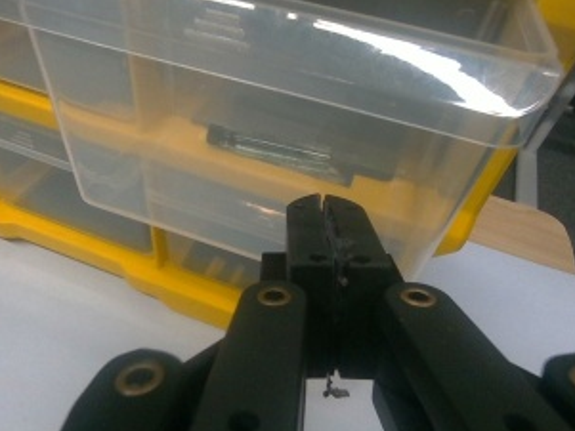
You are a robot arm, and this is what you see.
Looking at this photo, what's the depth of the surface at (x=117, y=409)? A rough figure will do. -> Roughly 5 centimetres.
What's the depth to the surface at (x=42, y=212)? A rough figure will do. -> Roughly 25 centimetres.
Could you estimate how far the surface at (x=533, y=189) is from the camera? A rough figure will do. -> Roughly 143 centimetres.
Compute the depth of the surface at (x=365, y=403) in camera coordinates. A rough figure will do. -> Roughly 23 centimetres.
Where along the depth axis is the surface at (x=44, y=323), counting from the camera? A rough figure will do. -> Roughly 24 centimetres.
